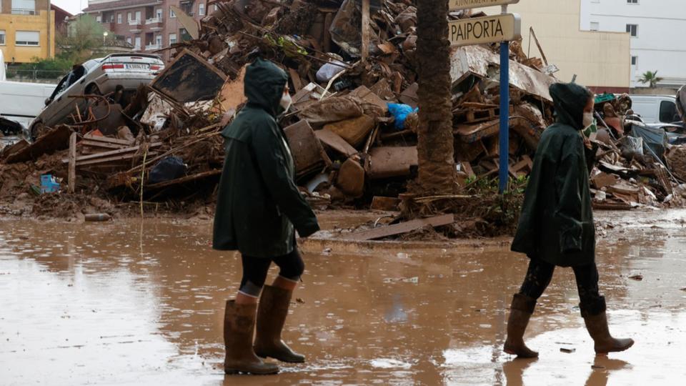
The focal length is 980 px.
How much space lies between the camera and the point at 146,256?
1059 centimetres

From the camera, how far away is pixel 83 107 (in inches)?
852

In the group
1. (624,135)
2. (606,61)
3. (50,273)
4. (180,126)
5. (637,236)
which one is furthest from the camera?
(606,61)

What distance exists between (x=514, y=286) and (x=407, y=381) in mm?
3599

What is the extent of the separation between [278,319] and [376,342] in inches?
35.6

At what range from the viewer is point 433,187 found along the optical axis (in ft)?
39.0

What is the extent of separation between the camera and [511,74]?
17703 mm

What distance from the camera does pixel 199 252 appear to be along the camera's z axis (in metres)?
10.9

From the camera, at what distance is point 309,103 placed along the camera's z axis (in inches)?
679

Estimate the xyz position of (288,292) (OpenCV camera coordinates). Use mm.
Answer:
(-316, 577, 5680)

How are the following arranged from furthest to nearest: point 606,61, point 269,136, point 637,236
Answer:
point 606,61 → point 637,236 → point 269,136

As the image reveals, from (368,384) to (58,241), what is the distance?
7.65 metres

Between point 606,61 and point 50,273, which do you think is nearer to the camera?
point 50,273

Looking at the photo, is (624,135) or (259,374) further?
(624,135)

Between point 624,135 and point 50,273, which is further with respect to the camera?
point 624,135

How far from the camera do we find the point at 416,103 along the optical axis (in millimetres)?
17656

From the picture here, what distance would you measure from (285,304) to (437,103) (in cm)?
672

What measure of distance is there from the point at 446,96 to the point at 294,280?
22.2 ft

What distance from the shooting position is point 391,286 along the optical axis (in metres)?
8.65

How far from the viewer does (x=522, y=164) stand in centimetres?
1666

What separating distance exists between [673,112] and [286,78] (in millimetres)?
35588

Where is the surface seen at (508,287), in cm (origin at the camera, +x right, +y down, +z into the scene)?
(146, 83, 864)

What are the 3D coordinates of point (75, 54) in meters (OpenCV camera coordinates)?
(-19.96, -10.31, 73.19)
